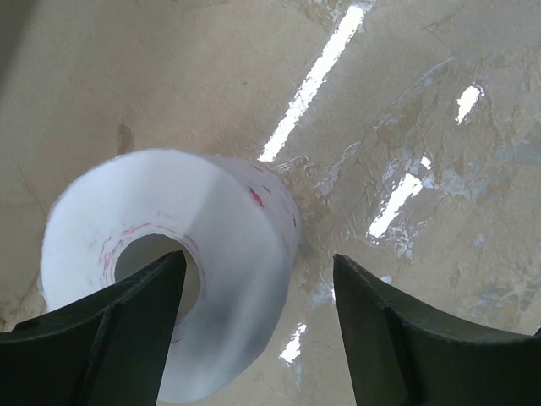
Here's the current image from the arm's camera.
camera-to-point <324, 176> distance (metres) = 0.24
point <373, 243> z distance from camera (metres) = 0.24
depth to point <13, 25> (metres) = 0.25
point <348, 263> or point <375, 141> in front = point <348, 263>
